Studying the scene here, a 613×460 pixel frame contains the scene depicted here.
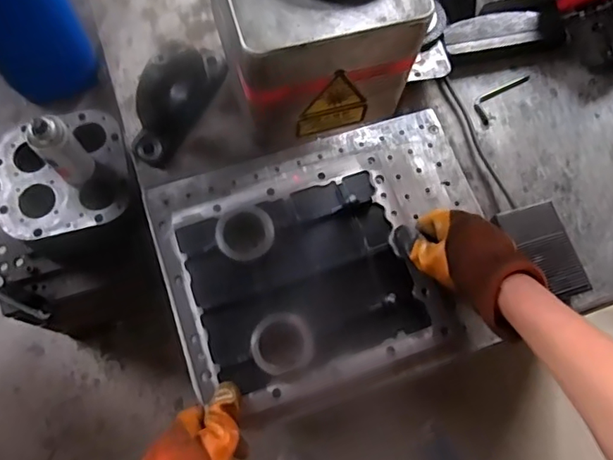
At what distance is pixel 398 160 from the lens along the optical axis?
1.960 ft

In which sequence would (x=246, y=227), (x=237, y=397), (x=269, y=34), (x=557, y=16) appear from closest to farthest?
(x=269, y=34) < (x=237, y=397) < (x=246, y=227) < (x=557, y=16)

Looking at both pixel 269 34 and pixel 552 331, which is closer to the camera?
pixel 269 34

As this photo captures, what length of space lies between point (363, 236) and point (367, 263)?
0.096 ft

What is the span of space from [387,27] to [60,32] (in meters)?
1.239

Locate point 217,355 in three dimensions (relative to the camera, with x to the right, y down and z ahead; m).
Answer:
(-0.083, 0.117, 0.501)

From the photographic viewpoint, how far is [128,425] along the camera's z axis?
1.196m

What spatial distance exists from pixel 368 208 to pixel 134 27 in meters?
0.365

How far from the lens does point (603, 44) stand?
609mm

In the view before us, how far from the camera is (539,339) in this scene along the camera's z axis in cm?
41.1

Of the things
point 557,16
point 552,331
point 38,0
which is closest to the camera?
point 552,331

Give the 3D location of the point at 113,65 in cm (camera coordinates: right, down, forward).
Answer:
(-22.8, -19.5, 62.6)

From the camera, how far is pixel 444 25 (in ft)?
2.054

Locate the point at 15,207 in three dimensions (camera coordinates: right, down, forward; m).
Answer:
(-0.489, -0.038, 0.896)

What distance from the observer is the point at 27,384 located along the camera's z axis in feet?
4.018

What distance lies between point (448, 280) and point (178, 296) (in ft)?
0.838

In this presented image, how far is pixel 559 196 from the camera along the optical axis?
0.603m

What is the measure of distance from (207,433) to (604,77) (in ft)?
1.994

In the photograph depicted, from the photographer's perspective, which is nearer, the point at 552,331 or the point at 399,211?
the point at 552,331

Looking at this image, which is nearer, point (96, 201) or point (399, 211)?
point (399, 211)

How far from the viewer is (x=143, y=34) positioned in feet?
2.107

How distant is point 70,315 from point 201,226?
876 millimetres

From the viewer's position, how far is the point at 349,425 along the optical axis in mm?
1170
